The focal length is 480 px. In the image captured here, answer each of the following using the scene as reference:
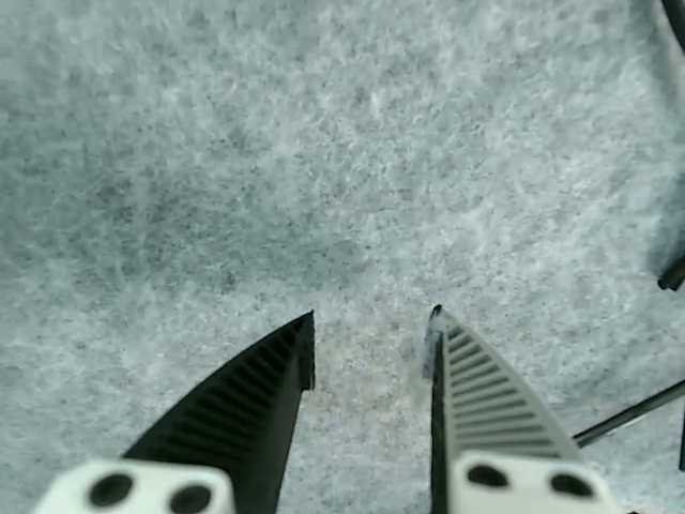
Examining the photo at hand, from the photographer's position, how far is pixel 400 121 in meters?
0.117

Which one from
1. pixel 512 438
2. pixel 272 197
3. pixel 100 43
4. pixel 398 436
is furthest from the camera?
pixel 398 436

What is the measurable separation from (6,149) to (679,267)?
0.181 m

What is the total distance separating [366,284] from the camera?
0.464ft

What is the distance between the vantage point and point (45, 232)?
4.97 inches

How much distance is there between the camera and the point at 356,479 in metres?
0.189

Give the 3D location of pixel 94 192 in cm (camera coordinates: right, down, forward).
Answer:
(-6.2, -1.6, 12.1)

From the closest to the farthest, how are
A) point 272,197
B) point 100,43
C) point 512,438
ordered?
point 512,438
point 100,43
point 272,197

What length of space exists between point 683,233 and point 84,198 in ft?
0.539

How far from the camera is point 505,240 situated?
5.39 inches

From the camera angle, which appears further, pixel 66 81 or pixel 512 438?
pixel 66 81

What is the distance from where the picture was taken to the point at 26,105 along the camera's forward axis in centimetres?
10.9

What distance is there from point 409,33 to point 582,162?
0.057 meters

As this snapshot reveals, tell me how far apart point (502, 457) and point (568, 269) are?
0.084 meters

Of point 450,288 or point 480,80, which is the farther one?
point 450,288

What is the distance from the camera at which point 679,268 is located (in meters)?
0.141

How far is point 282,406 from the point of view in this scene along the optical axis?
0.335ft

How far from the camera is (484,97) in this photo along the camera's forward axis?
0.116 m

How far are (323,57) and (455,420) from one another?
0.266 feet

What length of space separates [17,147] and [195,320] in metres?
0.063

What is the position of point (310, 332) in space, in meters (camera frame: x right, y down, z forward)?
(-0.008, 0.020, 0.125)

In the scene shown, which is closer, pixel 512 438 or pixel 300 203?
pixel 512 438

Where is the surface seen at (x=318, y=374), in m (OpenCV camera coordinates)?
(-0.008, 0.039, 0.159)
